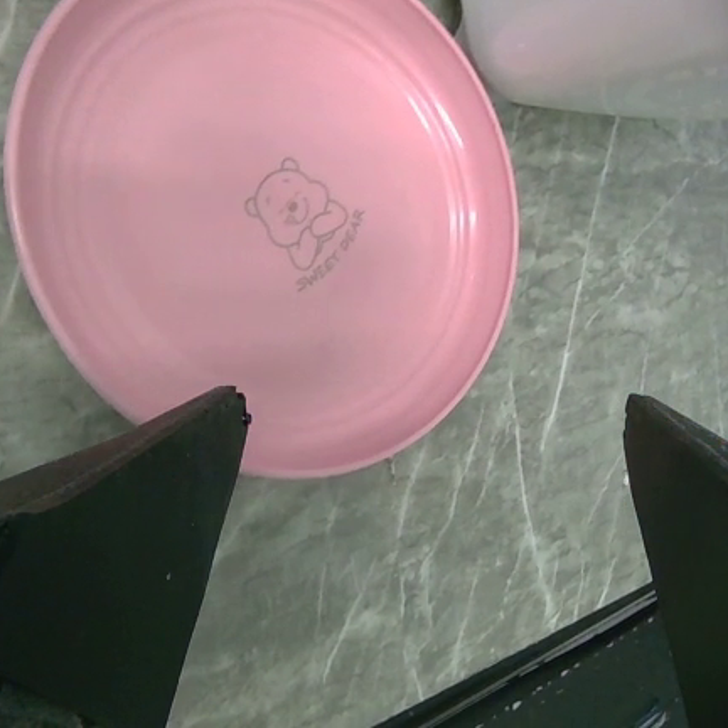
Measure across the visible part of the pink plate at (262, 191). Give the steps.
True size ≈ 19.7 cm
Opposite edges: (17, 84), (505, 306)
Apparent size = √((505 − 17)² + (306 − 84)²) = 536 px
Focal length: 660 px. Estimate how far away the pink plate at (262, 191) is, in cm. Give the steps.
Depth = focal length × true size / apparent size = 660 × 19.7 / 536 = 24.3 cm
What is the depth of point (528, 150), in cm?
35.4
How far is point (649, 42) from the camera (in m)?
0.24
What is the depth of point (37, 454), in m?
0.21
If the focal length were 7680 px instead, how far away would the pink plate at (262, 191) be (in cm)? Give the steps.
Depth = focal length × true size / apparent size = 7680 × 19.7 / 536 = 282.3 cm
